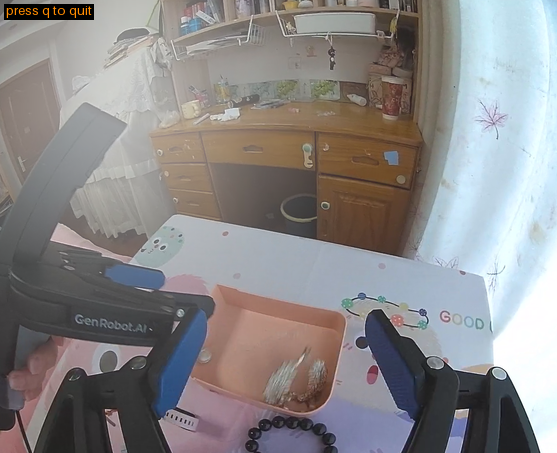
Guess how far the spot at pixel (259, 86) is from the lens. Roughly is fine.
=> ~125cm
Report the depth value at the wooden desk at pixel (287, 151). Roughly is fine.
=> ~86cm
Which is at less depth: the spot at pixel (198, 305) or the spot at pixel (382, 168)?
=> the spot at pixel (198, 305)
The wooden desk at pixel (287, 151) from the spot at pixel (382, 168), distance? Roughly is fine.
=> ~33cm
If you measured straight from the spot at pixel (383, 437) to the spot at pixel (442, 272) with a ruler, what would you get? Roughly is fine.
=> ~28cm
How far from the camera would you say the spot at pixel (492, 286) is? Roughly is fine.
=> ~28cm
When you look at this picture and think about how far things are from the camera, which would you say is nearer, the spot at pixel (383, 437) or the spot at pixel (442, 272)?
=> the spot at pixel (383, 437)
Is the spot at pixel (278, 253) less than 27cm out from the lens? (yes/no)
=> no
